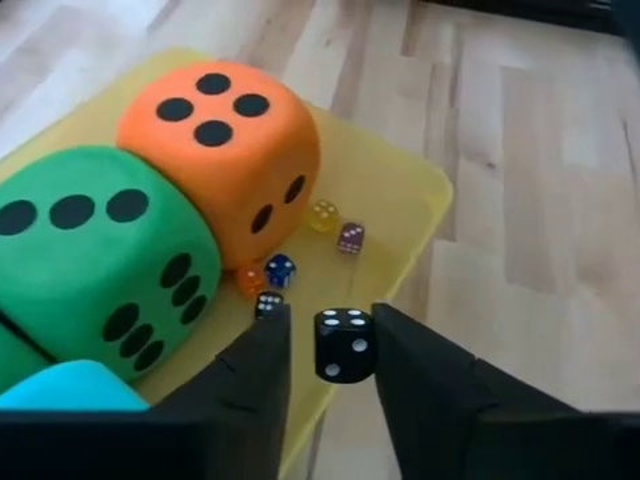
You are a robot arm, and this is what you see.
In terms of depth, which comes first from the camera: the yellow tray or the teal die @ x=64, y=391?
the teal die

Estimate the actual length of the orange die @ x=219, y=134. In cm, please.
roughly 10.5 cm

What's the range from the camera to the small black die @ x=340, y=343 (cm)?
roughly 10.0 cm

Estimate how far from the lens the orange die @ x=219, y=134 is. In cm, please.
roughly 19.2 cm

